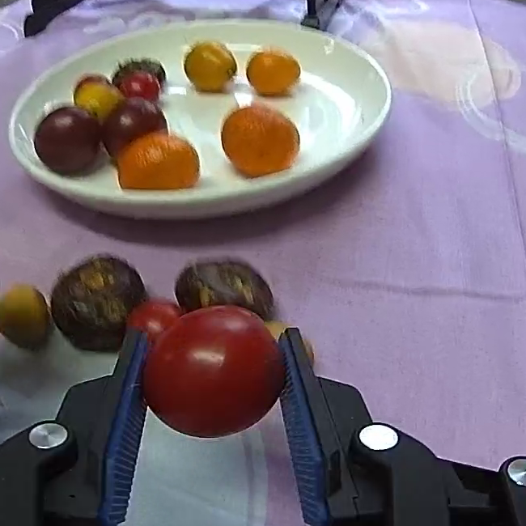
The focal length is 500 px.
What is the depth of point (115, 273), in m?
0.217
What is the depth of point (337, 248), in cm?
24.6
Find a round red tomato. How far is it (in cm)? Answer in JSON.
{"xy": [214, 372], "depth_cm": 9.9}
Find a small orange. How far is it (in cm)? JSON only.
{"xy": [259, 138], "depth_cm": 26.3}
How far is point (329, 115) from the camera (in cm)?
32.7
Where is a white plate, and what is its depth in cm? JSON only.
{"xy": [340, 102], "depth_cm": 33.6}
